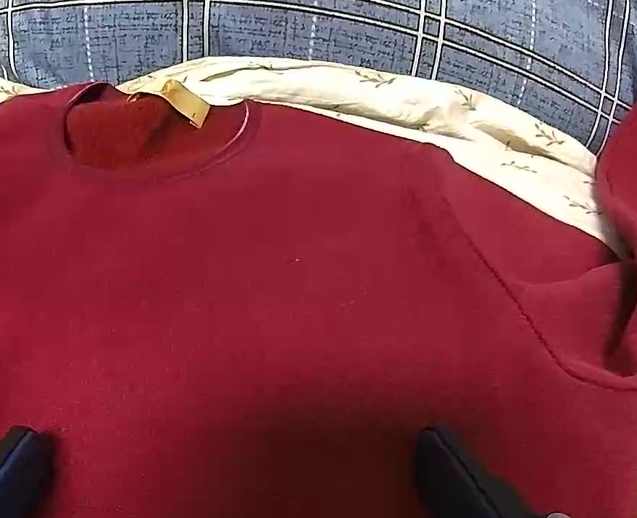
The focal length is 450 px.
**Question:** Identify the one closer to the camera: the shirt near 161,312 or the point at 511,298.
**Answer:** shirt near 161,312

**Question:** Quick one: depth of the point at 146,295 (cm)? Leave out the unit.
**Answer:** 12.9

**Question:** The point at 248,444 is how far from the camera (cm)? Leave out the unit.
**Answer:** 9.9

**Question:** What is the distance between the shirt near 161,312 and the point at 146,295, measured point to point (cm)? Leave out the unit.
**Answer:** 0.9

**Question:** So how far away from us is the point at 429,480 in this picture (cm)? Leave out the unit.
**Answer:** 9.6

